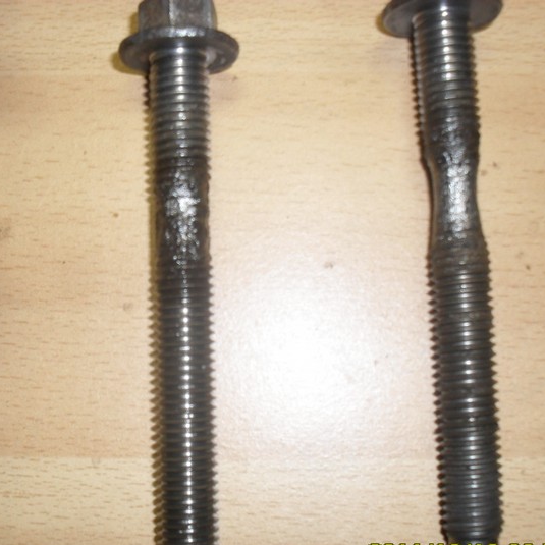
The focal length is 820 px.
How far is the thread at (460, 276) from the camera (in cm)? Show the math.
Endpoints: (441, 9), (473, 540)
Actual size ≈ 10.5 cm
Size in the image = √((473 - 441)² + (540 - 9)²) = 532 px
Depth = focal length · actual size / size in the image = 820 · 10.5 / 532 = 16.2 cm
